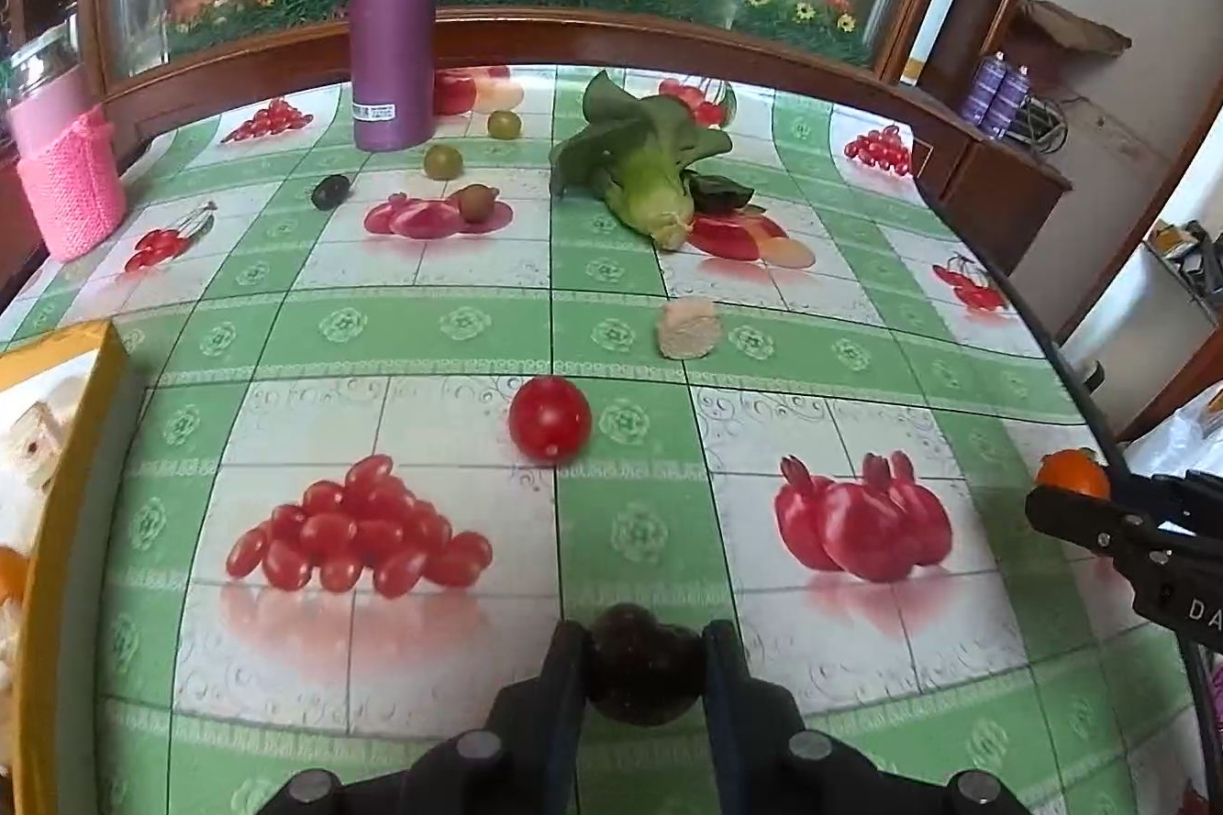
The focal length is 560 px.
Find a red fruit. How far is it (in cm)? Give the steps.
Pixel: (550, 417)
Opposite edges: (519, 388), (579, 449)
Apparent span = √((579 - 519)² + (449 - 388)²) = 86 px
Real span ≈ 3.0 cm
Distance from the camera = focal length · real span / apparent span = 560 · 3.0 / 86 = 19.5 cm
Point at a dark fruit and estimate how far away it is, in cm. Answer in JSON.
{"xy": [647, 669], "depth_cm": 11.4}
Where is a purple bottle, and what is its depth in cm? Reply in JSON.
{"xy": [382, 94], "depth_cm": 28.9}
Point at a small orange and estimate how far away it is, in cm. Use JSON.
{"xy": [1074, 470], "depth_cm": 17.1}
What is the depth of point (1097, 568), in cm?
23.2
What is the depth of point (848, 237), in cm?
35.6
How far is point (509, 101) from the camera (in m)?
0.378
